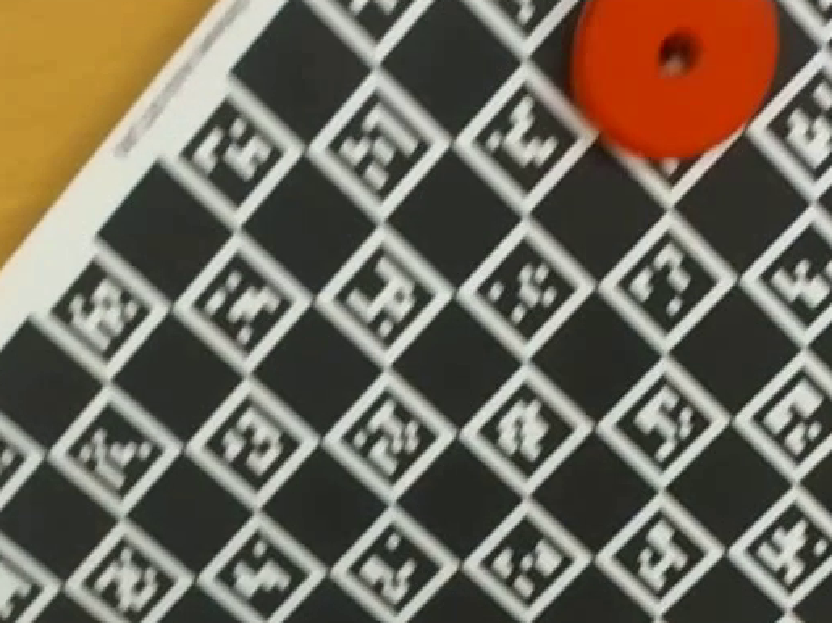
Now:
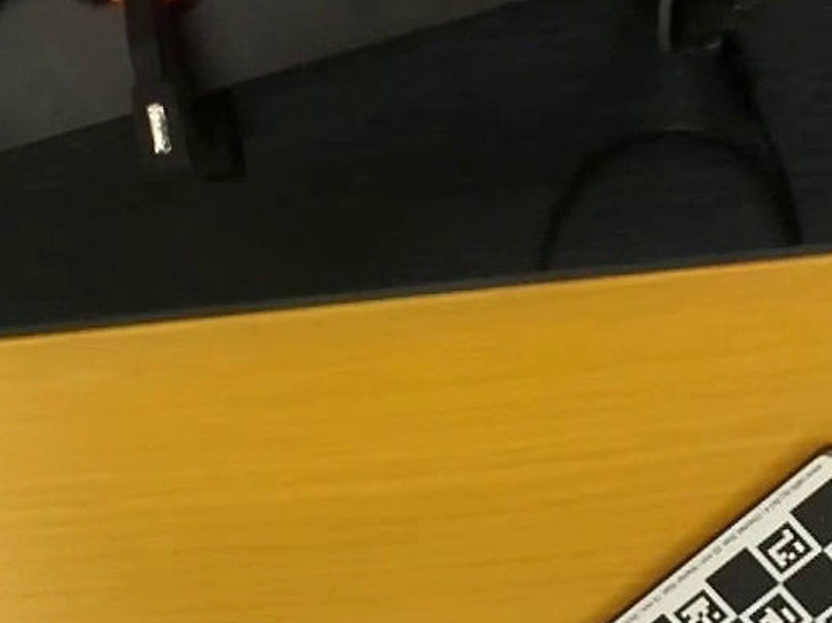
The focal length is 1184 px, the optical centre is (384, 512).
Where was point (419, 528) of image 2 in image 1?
out of view
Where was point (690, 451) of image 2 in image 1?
out of view
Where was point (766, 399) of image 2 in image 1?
out of view
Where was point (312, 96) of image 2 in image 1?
out of view
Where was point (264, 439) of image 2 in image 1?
out of view
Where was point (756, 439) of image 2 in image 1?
out of view
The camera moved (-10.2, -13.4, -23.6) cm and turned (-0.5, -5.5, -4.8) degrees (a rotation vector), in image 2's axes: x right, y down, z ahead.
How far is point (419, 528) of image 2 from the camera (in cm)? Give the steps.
Same point in image 1: out of view, so can't triangulate
Depth by eye ≈ 45.7 cm
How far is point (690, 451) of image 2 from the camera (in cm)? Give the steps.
Same point in image 1: out of view, so can't triangulate
Depth by eye ≈ 44.1 cm
